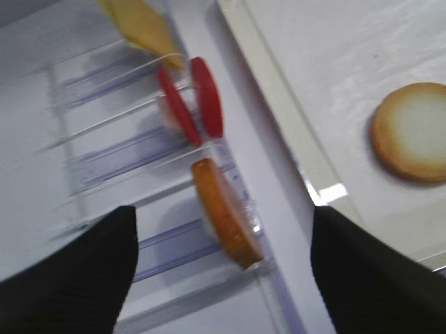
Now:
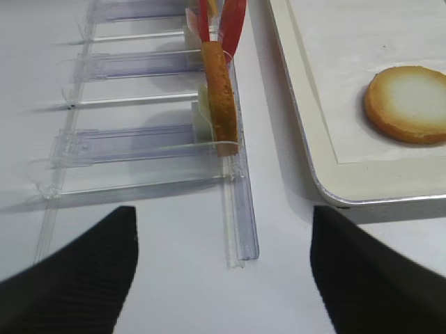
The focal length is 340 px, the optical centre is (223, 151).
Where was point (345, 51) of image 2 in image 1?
[337, 74]
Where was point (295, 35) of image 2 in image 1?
[278, 67]
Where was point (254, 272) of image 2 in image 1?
out of view
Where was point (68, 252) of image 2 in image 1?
on the gripper
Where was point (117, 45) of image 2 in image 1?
[97, 135]
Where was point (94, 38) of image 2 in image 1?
[70, 133]
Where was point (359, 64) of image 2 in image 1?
[356, 89]
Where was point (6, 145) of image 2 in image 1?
hidden
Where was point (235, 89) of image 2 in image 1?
[235, 158]
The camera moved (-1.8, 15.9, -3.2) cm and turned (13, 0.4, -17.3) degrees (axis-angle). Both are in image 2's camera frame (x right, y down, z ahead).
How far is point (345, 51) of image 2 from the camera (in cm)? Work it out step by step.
Same point in image 1: (337, 74)
Lens distortion: small
Without the rotation = (337, 74) rotated by (-13, -0.4, 17.3) degrees = (339, 188)
Shift in y = 188 − 51 = 137 px
Pixels from centre = 188 − 151 = 37 px
Depth = (focal length × move down − pixels from centre × move ahead) ÷ shift = (340 × 15.9 − 37 × (-3.2)) ÷ 137 = (5406 − (-118.4)) ÷ 137 = 5524.4 ÷ 137 = 40.3 cm
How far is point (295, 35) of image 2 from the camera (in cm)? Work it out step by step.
Same point in image 1: (278, 67)
Lens distortion: small
Without the rotation = (278, 67) rotated by (-13, -0.4, 17.3) degrees = (285, 164)
Shift in y = 164 − 35 = 129 px
Pixels from centre = 164 − 151 = 13 px
Depth = (focal length × move down − pixels from centre × move ahead) ÷ shift = (340 × 15.9 − 13 × (-3.2)) ÷ 129 = (5406 − (-41.6)) ÷ 129 = 5447.6 ÷ 129 = 42.2 cm
